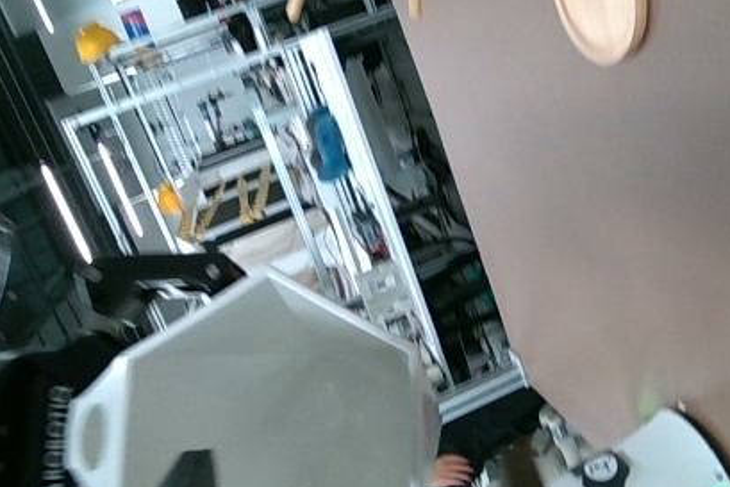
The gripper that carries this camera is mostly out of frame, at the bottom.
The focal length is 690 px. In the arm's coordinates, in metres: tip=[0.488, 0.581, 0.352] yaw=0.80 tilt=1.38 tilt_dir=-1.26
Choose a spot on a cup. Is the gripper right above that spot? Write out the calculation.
Cup: pixel (273, 455)
Going straight down, the gripper lands: right of the image
Error right in the image: about -0.016 m
Error up in the image: about -0.025 m
Image right, in the arm's axes = (cos(yaw), sin(yaw)) = (cos(0.80), sin(0.80)) = (0.697, 0.717)
Image up, in the arm's axes = (-sin(yaw), cos(yaw)) = (-0.717, 0.697)
Move = error right * image right + error up * image up = -0.016 * (0.697, 0.717) + (-0.025) * (-0.717, 0.697) = (0.007, -0.029) m
New position = tip + move = (0.488, 0.581) + (0.007, -0.029) = (0.495, 0.552) m
Length of the move = sqrt(0.007^2 + (-0.029)^2) = 0.030 m
Lined up (within 0.02 m)? 0.030 >= 0.02, so no
